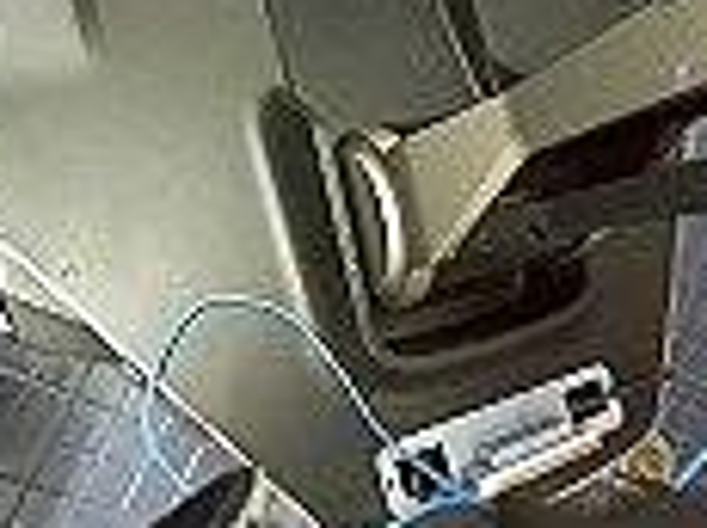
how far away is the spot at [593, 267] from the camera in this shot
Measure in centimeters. 45.3 cm
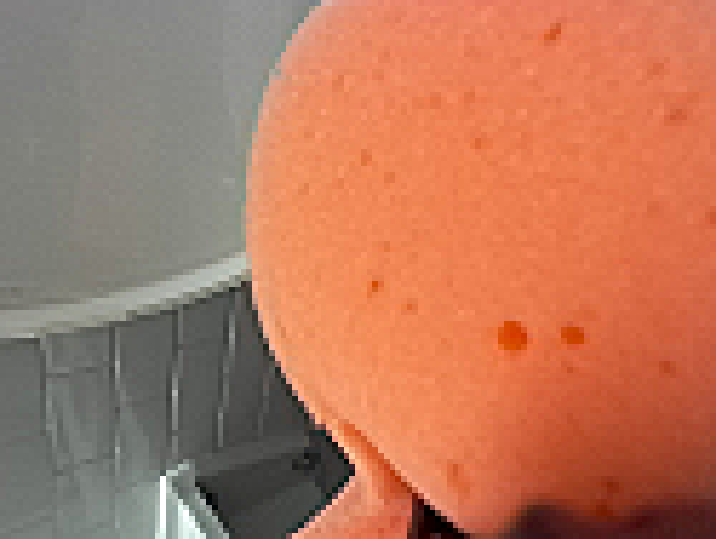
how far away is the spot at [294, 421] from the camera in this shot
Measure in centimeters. 94.6 cm
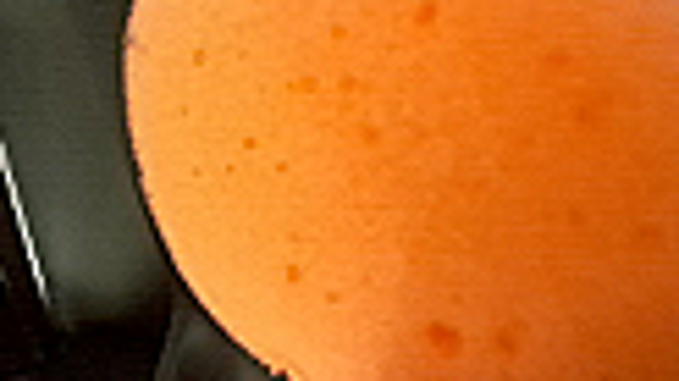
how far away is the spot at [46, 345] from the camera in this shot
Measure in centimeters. 34.6 cm
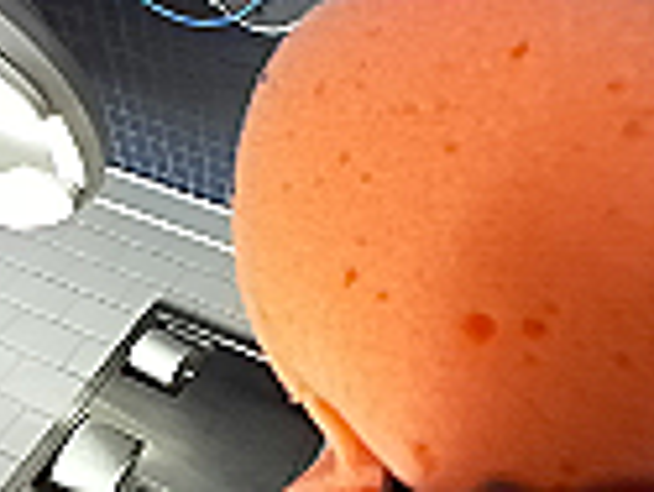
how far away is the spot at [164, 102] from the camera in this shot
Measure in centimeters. 104.3 cm
